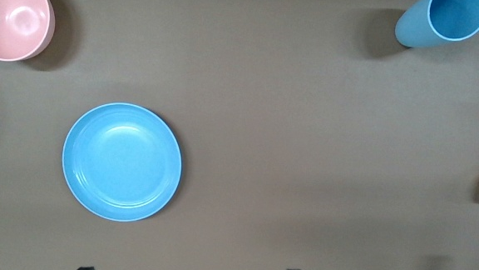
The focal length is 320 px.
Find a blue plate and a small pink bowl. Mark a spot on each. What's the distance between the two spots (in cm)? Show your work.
Blue plate: at (121, 150), depth ≈ 54.6 cm
Small pink bowl: at (5, 8), depth ≈ 50.7 cm
Gap in the image plane ≈ 28.5 cm
Depth gap = 54.6 - 50.7 = 3.9 cm
Distance = sqrt(gap in the image plane^2 + depth gap^2) = sqrt(28.5^2 + 3.9^2) = 28.8 cm
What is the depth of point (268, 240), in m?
0.57
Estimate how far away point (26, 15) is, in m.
0.51
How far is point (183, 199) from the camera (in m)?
0.56
